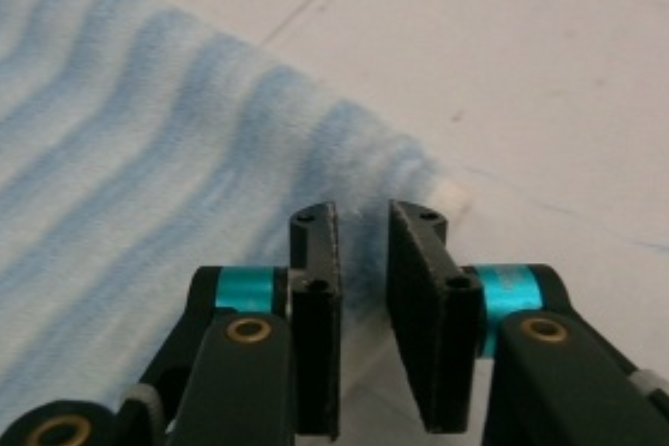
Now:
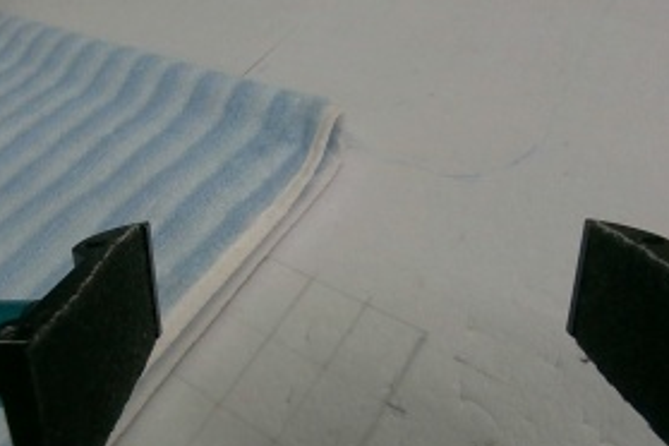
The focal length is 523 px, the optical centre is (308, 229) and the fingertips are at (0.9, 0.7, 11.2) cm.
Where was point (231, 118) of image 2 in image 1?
[249, 140]
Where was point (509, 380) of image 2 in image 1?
out of view
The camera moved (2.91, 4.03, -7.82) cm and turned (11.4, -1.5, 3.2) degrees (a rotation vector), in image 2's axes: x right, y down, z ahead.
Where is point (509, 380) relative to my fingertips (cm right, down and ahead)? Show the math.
In image 1: out of view, so can't triangulate
Depth ≈ 13.9 cm
Right of the camera = (x − centre x) × depth / focal length = (509 − 308) × 13.9 / 523 = 5.3 cm
Down from the camera = (y − centre y) × depth / focal length = (380 − 229) × 13.9 / 523 = 4.0 cm
Offset = (right, down, depth) − fingertips = (5.3, 4.0, 13.9) − (0.9, 0.7, 11.2) = (4.4, 3.3, 2.7) cm
Between the fingers? no
